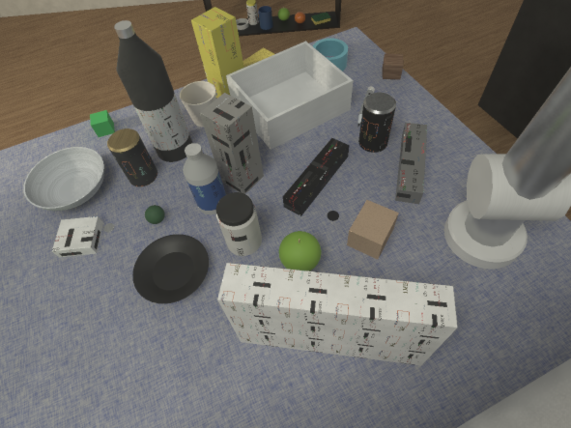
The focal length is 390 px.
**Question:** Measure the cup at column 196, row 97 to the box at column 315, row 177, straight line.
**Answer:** 39 centimetres

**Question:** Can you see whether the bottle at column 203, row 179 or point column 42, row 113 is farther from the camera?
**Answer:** point column 42, row 113

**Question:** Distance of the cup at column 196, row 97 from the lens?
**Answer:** 97 centimetres

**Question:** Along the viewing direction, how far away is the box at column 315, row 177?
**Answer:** 81 centimetres

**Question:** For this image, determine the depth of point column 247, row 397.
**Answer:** 62 centimetres

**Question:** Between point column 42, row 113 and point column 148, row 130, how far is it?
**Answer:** 188 centimetres

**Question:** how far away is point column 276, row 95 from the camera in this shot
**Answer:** 102 centimetres

